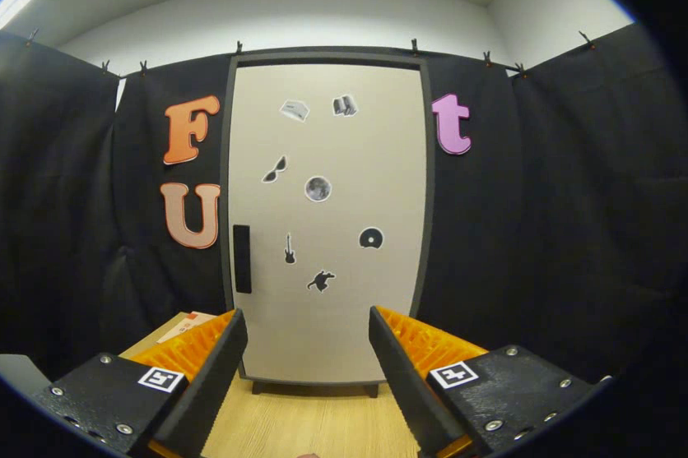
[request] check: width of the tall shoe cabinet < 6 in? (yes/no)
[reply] No.
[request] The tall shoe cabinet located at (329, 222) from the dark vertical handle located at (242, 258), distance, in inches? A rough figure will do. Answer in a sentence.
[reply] In the real scene, the tall shoe cabinet and the dark vertical handle are separated by 6 in, point to point.
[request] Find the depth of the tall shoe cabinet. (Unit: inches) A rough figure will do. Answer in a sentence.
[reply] The camera sees the tall shoe cabinet at a depth of 17 in.
